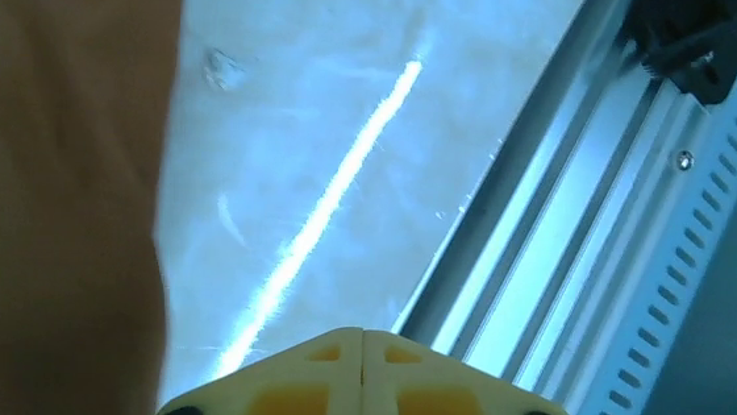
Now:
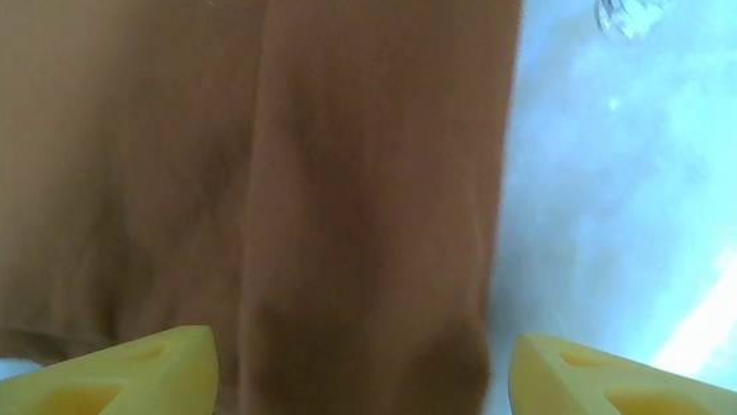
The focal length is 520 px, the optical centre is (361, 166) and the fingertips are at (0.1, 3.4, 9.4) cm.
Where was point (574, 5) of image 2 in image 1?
[188, 60]
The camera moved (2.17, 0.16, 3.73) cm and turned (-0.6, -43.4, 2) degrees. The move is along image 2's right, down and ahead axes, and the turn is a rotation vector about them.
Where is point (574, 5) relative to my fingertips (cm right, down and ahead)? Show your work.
In image 1: (188, 60)
Lens distortion: small
Without the rotation = (188, 60) rotated by (0.6, 43.4, -2) degrees = (599, 48)
Disparity in y = 48 - 5 = 43 px
Pixels from centre = 48 - 166 = -118 px
Depth = (focal length × move down - pixels from centre × move ahead) / disparity = (520 × 0.16 - (-118) × 3.73) / 43 = (83.2 - (-440.14)) / 43 = 523.34 / 43 = 12.2 cm
Right of the camera = (x - centre x) × depth / focal length = (574 - 361) × 12.2 / 520 = 5.0 cm
Down from the camera = (y - centre y) × depth / focal length = (5 - 166) × 12.2 / 520 = -3.8 cm
Offset = (right, down, depth) - fingertips = (5.0, -3.8, 12.2) - (0.1, 3.4, 9.4) = (4.9, -7.2, 2.8) cm
Is that point where the fingertips would close? no
